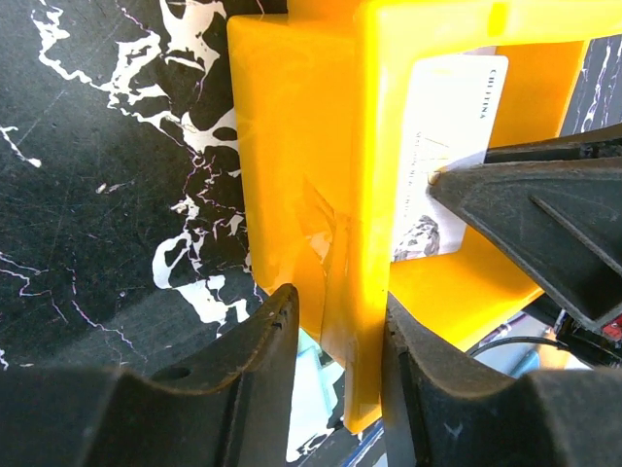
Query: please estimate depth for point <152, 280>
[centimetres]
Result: 15.1 cm
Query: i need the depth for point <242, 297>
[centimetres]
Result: 18.4 cm
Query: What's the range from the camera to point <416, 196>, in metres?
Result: 0.162 m
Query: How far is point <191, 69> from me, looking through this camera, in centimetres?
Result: 13.0 cm
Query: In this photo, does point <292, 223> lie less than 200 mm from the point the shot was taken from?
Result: yes
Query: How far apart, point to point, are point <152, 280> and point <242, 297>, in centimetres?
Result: 4.3 cm
